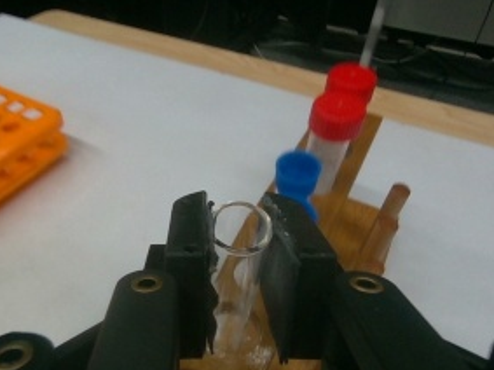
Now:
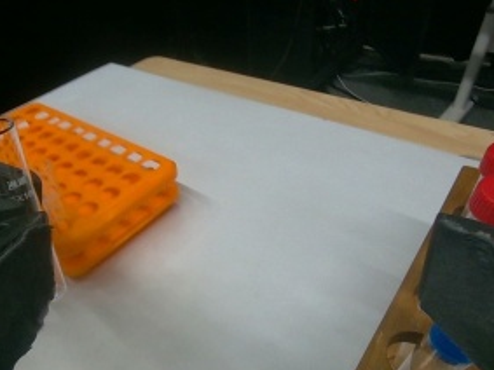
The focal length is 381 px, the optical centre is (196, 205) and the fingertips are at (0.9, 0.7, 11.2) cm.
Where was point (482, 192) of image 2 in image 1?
[319, 110]
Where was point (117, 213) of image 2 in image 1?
out of view
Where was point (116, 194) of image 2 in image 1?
out of view
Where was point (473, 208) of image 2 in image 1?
[312, 125]
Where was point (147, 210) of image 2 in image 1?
[31, 162]
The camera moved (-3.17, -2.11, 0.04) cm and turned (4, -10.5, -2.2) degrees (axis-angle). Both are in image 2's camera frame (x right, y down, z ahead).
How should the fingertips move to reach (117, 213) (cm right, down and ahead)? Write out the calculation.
In image 1: out of view, so can't triangulate
Depth by eye ≈ 28.8 cm
Right of the camera = (x − centre x) × depth ÷ focal length = (117 − 196) × 28.8 ÷ 381 = -6.0 cm
Down from the camera = (y − centre y) × depth ÷ focal length = (213 − 205) × 28.8 ÷ 381 = 0.6 cm
Offset = (right, down, depth) − fingertips = (-6.0, 0.6, 28.8) − (0.9, 0.7, 11.2) = (-6.9, -0.1, 17.6) cm
Is that point where the fingertips would close? no
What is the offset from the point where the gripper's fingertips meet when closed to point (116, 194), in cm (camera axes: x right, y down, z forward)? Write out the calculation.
In image 1: out of view, so can't triangulate
Depth by eye ≈ 31.0 cm
Right of the camera = (x − centre x) × depth ÷ focal length = (116 − 196) × 31.0 ÷ 381 = -6.5 cm
Down from the camera = (y − centre y) × depth ÷ focal length = (194 − 205) × 31.0 ÷ 381 = -0.9 cm
Offset = (right, down, depth) − fingertips = (-6.5, -0.9, 31.0) − (0.9, 0.7, 11.2) = (-7.4, -1.6, 19.8) cm
Is that point where the fingertips would close? no
